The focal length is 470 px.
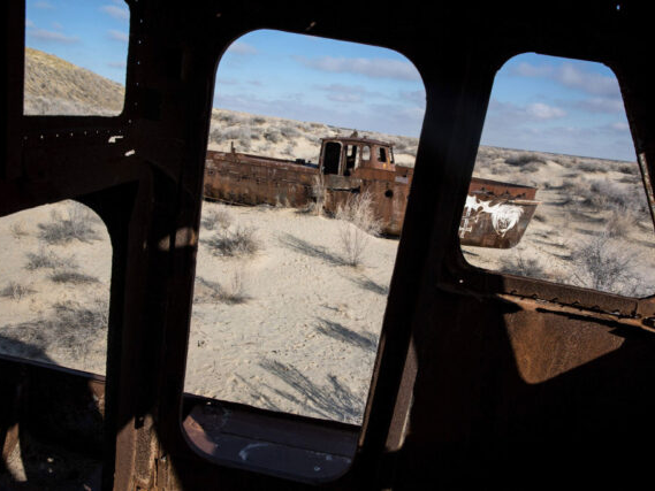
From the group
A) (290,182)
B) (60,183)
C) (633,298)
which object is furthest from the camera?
(290,182)

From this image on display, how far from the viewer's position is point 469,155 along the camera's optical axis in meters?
1.83

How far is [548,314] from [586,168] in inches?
1558

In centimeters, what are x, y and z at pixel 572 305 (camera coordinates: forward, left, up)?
(197, -102, -25)

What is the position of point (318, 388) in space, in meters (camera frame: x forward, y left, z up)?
(5.48, 0.11, -1.67)

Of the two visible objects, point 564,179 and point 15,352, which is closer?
point 15,352

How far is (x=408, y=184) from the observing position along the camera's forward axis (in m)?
10.9

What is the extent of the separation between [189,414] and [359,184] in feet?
28.0

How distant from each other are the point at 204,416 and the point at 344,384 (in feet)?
9.57

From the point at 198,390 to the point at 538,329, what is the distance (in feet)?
13.5

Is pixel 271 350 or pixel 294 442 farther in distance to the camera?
pixel 271 350

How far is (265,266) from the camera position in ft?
29.6

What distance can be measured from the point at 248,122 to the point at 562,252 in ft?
109

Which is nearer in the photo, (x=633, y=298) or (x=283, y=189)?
(x=633, y=298)

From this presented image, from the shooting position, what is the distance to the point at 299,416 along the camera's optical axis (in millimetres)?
2999

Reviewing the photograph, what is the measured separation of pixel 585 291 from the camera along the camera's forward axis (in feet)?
6.35

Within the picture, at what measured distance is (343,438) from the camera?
112 inches

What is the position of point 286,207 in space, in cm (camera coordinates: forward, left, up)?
(1169, 103, 95)

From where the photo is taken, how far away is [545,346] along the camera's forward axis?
1.99 meters

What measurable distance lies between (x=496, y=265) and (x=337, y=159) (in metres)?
4.73

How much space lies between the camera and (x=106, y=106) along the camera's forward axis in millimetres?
43013

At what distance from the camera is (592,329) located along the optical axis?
1959 millimetres

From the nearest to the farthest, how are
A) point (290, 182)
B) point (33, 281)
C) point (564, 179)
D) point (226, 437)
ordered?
1. point (226, 437)
2. point (33, 281)
3. point (290, 182)
4. point (564, 179)
